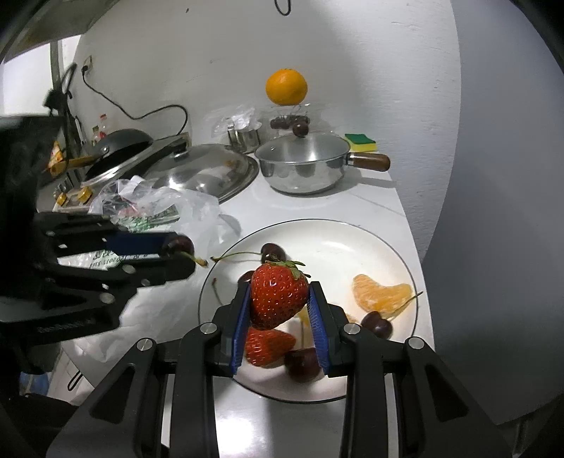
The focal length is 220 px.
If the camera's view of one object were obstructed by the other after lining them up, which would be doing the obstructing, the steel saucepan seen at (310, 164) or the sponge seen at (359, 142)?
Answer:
The steel saucepan
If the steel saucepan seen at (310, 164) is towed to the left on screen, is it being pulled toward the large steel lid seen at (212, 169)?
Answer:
Yes
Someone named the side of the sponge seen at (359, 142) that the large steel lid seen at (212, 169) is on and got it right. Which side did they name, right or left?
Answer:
Left
